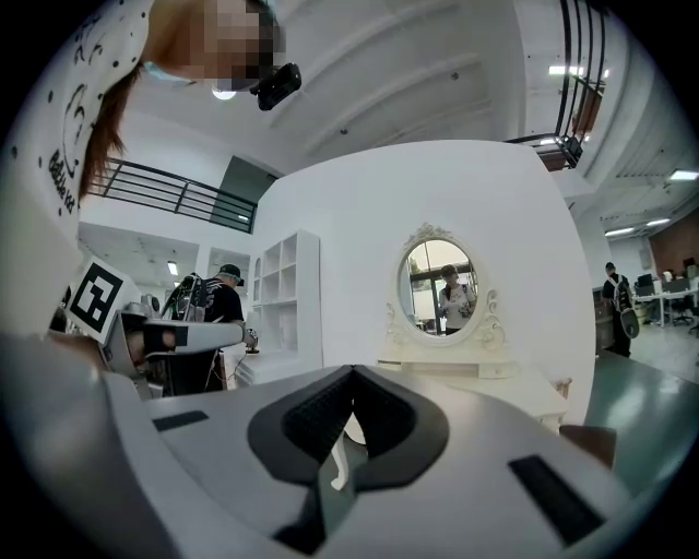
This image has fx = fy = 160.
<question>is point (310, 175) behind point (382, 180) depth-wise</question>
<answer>yes</answer>
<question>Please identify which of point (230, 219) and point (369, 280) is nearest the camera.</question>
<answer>point (369, 280)</answer>
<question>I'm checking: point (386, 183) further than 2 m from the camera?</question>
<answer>no</answer>
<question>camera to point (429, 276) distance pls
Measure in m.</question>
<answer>0.9 m</answer>
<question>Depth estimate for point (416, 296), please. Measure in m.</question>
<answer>1.0 m</answer>
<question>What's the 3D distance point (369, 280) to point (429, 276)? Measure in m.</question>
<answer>0.4 m</answer>
